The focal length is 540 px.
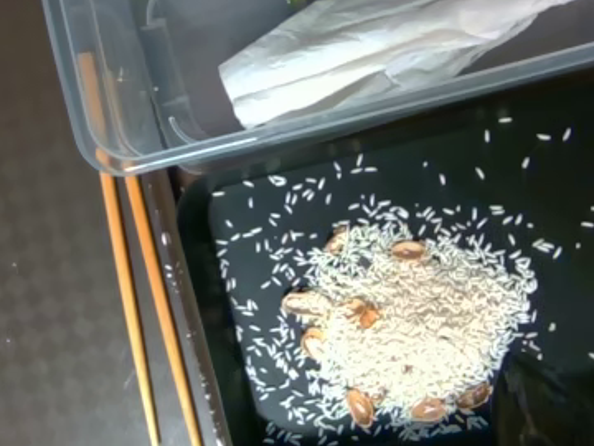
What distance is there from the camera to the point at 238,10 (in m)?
0.295

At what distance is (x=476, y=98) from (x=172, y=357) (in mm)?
225

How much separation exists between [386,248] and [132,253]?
0.147 m

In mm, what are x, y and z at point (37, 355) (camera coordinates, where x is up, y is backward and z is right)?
(-83, -319, -162)

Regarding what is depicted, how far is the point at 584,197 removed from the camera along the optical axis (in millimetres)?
306

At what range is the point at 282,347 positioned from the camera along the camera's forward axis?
0.316m

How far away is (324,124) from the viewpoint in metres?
0.262

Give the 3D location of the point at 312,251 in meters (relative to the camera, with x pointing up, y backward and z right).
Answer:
(-0.016, -0.310, 0.008)

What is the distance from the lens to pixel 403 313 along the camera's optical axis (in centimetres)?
30.4

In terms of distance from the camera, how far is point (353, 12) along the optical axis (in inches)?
10.83

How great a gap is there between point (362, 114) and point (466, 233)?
9.4cm

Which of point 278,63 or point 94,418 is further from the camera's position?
point 94,418

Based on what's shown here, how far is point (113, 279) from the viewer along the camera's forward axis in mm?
313

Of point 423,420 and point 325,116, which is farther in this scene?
point 423,420

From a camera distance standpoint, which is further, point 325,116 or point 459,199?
point 459,199

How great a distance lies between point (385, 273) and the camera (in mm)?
308

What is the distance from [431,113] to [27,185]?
24.0 centimetres

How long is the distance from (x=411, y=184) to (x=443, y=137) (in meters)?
0.030

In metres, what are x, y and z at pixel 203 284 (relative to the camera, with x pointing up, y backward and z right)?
(-0.035, -0.303, -0.054)

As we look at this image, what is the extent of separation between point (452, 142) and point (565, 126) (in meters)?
0.058

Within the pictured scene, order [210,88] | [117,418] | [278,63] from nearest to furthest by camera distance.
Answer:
[278,63] → [210,88] → [117,418]

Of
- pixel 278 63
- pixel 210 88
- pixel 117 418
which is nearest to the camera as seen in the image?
pixel 278 63

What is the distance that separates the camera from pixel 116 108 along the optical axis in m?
0.222
